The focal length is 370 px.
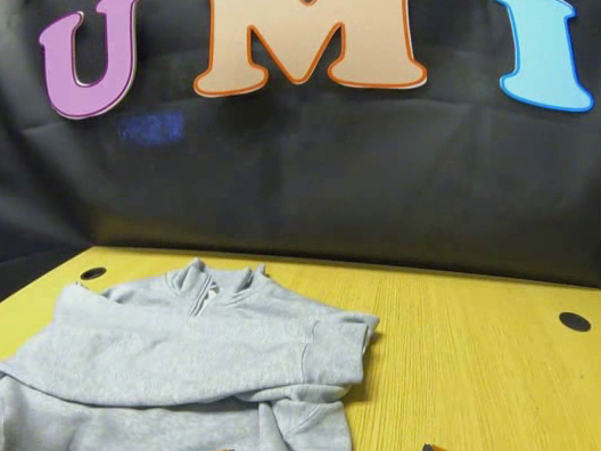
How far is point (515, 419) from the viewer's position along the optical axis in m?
0.258

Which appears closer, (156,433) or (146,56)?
(156,433)

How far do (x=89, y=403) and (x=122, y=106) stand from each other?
22.33 inches

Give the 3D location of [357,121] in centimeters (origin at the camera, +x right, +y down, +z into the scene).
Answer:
(8.9, -19.7, 57.7)

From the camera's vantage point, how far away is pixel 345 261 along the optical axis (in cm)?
65.0

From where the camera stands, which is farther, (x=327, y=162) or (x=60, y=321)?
(x=327, y=162)

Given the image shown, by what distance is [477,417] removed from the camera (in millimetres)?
271

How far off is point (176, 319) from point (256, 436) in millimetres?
234

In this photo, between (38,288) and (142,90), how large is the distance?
1.547 feet

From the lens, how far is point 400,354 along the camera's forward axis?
381 millimetres

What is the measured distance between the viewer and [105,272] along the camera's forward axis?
0.642 m

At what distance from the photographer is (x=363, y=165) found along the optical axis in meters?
0.594

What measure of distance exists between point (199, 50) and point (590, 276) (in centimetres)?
84.4

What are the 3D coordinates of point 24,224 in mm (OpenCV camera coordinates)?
(-660, -51, 699)

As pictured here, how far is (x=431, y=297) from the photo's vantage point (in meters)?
0.514

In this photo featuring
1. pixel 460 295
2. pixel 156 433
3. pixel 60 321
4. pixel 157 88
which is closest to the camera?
pixel 156 433

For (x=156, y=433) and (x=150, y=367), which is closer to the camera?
(x=156, y=433)

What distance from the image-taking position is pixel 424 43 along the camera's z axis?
52.6cm

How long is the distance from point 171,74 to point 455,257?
0.623 metres

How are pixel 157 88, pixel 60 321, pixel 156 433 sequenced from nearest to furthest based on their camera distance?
1. pixel 156 433
2. pixel 60 321
3. pixel 157 88

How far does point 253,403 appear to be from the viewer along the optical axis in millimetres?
297

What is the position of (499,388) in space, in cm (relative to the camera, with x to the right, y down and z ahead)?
(21.0, 18.5, 30.7)

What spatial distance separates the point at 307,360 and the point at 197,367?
0.118 meters
